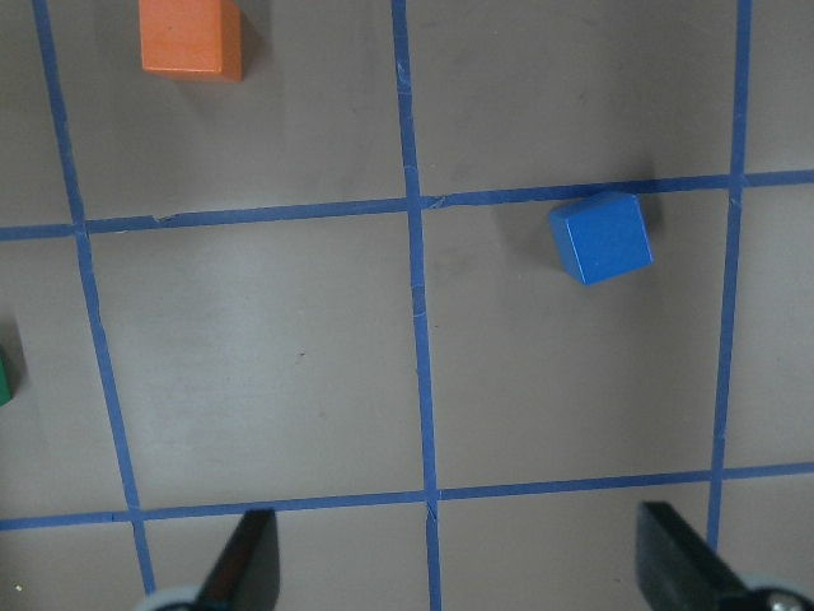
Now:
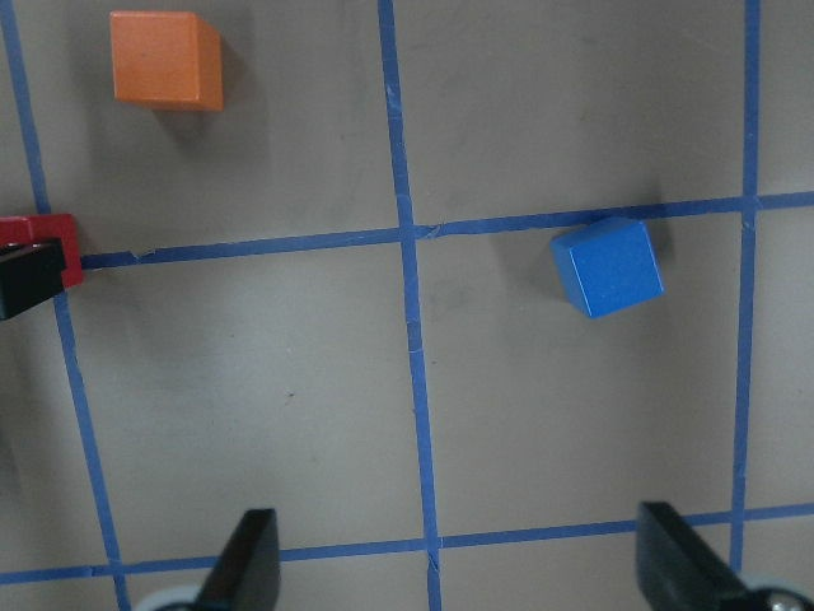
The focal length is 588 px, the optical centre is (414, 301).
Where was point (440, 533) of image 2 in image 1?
[439, 486]
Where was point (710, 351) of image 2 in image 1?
[695, 320]
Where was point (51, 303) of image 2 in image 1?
[76, 263]
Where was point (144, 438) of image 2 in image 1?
[163, 392]
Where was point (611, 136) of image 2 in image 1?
[608, 114]
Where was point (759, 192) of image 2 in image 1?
[746, 171]
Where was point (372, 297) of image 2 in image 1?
[379, 263]
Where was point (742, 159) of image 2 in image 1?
[731, 139]
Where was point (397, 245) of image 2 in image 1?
[404, 214]
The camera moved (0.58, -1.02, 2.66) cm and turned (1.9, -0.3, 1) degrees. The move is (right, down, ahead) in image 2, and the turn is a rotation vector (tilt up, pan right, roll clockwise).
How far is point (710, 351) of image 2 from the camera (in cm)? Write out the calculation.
Same point in image 1: (695, 320)
Lens distortion: small
Without the rotation = (695, 320) rotated by (-1.9, 0.3, -1) degrees = (700, 335)
Shift in y = 335 - 351 = -16 px
Pixels from centre = 335 - 301 = 34 px
Depth = (focal length * move down - pixels from centre * move ahead) / shift = (588 * (-1.02) - 34 * 2.66) / (-16) = (-599.76 - 90.44) / (-16) = -690.2 / (-16) = 43.1 cm
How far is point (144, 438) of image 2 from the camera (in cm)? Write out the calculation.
Same point in image 1: (163, 392)
Lens distortion: small
Without the rotation = (163, 392) rotated by (-1.9, 0.3, -1) degrees = (167, 416)
Shift in x = 167 - 144 = 23 px
Pixels from centre = 167 - 414 = -247 px
Depth = (focal length * move right - pixels from centre * move ahead) / shift = (588 * 0.58 - (-247) * 2.66) / 23 = (341.04 - (-657.02)) / 23 = 998.06 / 23 = 43.4 cm
